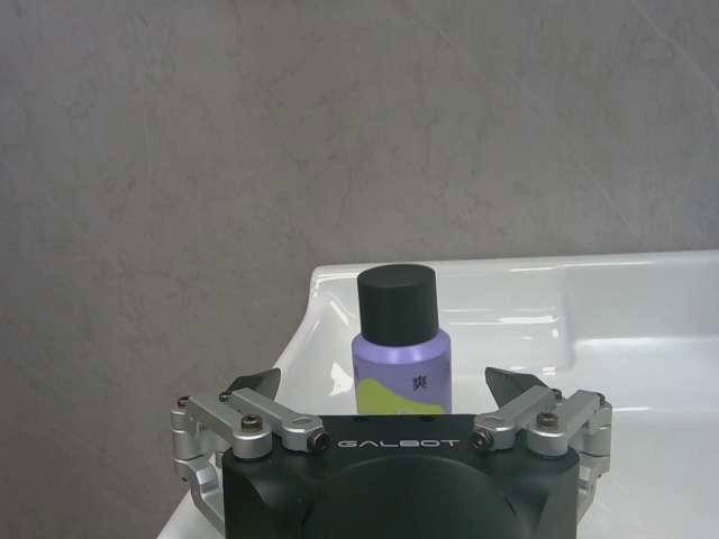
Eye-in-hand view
Between pixel (466, 363) and pixel (411, 346), which is nearer the lens?
1: pixel (466, 363)
2: pixel (411, 346)
2
I'd like the distance from the camera to pixel (399, 341).
1: 182 mm
2: 126 mm
3: 375 mm
4: 261 mm
1
Please determine how far apart pixel (399, 341) and pixel (466, 363) are.
1: 178 mm
2: 113 mm
3: 72 mm
4: 280 mm
1
